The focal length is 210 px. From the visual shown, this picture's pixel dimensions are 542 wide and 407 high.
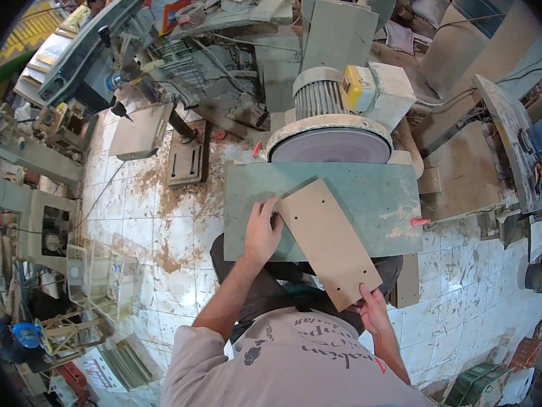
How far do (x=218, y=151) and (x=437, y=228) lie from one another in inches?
56.50

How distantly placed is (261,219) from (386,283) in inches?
17.36

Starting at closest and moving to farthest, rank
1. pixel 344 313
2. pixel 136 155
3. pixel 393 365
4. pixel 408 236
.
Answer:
pixel 393 365, pixel 408 236, pixel 344 313, pixel 136 155

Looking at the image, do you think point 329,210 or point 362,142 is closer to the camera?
point 362,142

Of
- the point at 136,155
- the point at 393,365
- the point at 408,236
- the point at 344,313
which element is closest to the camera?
the point at 393,365

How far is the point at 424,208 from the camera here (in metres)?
0.972

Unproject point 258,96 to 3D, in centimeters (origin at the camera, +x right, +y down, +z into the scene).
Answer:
(-8.4, -68.7, 121.9)

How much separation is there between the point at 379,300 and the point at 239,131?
109.7cm

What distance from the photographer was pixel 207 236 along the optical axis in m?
1.117

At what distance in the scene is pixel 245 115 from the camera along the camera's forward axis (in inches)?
46.25

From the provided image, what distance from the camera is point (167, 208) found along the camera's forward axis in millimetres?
1164

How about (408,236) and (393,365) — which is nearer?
(393,365)

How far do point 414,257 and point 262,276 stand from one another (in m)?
0.694

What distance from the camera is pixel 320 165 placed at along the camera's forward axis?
50.2 centimetres

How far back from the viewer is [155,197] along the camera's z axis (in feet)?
3.903

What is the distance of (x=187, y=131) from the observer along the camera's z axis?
3.621 ft

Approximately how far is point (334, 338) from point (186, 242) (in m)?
1.006

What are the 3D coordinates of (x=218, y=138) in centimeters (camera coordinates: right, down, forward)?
(-33.2, -40.7, 123.3)

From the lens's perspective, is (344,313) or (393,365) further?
(344,313)

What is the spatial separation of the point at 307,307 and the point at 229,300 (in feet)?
0.817

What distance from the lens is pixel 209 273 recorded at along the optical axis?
3.493 feet

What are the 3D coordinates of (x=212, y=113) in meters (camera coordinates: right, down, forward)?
(-0.384, -0.583, 1.228)

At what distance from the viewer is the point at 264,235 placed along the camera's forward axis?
408 mm
